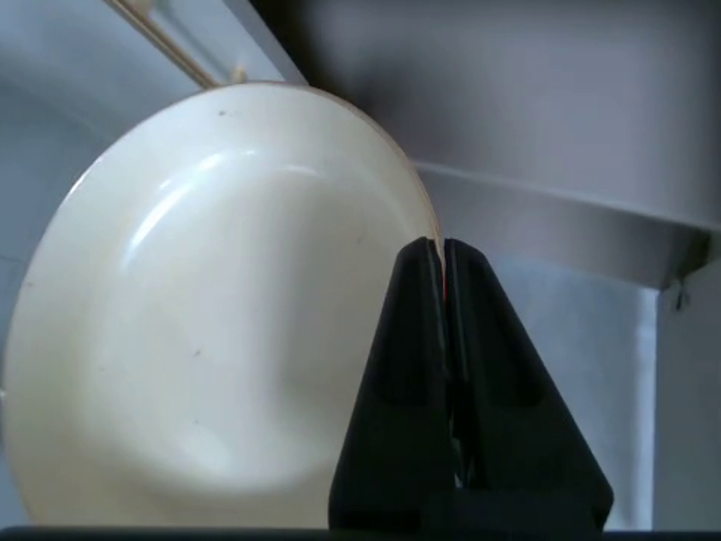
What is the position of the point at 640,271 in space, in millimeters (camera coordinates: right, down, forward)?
(408, 1, 684)

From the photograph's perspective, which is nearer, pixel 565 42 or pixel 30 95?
pixel 565 42

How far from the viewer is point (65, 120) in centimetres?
69.5

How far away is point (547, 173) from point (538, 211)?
298 millimetres

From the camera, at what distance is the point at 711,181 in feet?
1.354

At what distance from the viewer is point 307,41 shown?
57.3cm

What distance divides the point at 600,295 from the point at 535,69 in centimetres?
45.1

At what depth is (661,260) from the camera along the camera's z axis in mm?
669

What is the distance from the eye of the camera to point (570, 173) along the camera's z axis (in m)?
0.460

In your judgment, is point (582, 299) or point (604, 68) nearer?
point (604, 68)

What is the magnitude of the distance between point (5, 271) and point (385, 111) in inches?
21.88

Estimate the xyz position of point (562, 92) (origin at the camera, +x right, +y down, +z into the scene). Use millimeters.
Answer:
(199, -176, 468)

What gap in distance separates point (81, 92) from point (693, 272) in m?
0.743

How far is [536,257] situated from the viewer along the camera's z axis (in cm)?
74.6

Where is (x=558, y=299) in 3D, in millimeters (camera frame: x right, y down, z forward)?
(334, 50, 808)

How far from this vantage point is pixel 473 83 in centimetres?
50.0

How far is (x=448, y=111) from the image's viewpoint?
0.508m

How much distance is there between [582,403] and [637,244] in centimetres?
26.7

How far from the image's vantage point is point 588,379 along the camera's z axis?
2.512ft

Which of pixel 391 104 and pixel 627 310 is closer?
pixel 391 104

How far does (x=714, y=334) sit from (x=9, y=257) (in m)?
0.856
